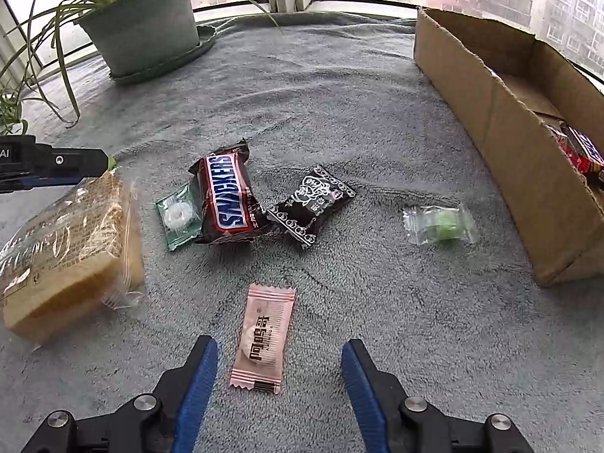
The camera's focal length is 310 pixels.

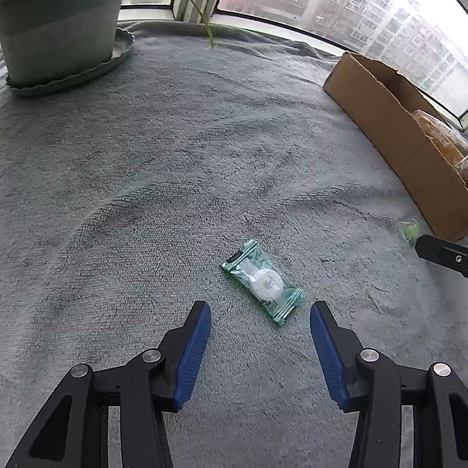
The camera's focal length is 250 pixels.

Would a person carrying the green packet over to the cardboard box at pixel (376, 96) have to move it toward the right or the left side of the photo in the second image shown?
right
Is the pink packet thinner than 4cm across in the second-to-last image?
yes
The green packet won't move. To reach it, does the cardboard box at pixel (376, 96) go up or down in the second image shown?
down
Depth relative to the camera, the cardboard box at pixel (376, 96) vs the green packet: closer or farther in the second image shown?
farther
